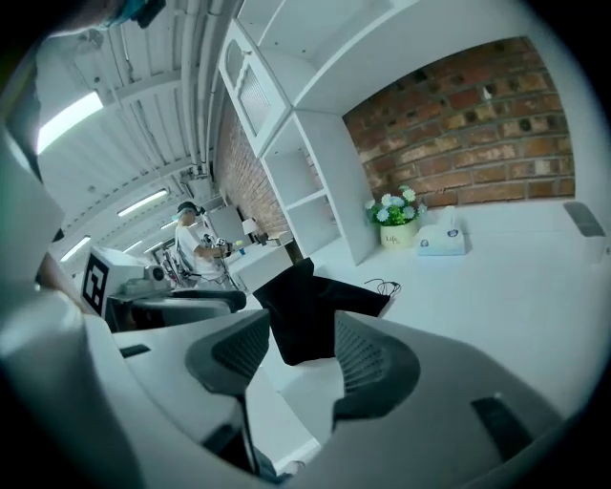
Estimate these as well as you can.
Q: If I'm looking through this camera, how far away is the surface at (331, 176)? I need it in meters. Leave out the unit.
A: 0.390
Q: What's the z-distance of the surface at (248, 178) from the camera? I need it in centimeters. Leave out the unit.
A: 152.6
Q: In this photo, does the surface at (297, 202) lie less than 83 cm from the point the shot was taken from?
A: Yes.
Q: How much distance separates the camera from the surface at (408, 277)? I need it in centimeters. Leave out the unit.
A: 29.7
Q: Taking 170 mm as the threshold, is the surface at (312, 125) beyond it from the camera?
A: Yes.
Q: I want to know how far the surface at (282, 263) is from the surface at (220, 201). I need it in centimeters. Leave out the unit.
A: 254.4
